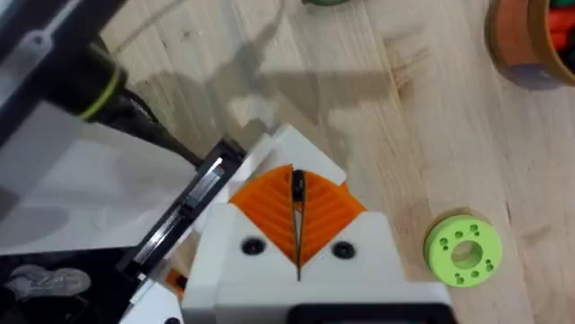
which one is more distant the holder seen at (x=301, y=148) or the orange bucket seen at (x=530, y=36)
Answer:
The orange bucket is the more distant one.
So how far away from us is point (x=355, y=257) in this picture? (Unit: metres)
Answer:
Estimated at 0.119 m.
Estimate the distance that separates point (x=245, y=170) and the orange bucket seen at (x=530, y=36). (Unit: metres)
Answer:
Estimated: 0.277 m.
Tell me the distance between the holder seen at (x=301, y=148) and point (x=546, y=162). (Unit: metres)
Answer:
They're about 0.346 m apart.
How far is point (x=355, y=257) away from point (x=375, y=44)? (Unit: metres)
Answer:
Approximately 0.300 m.
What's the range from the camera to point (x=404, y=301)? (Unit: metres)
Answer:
Its depth is about 0.097 m.
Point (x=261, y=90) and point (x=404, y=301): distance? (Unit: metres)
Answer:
Close to 0.306 m.
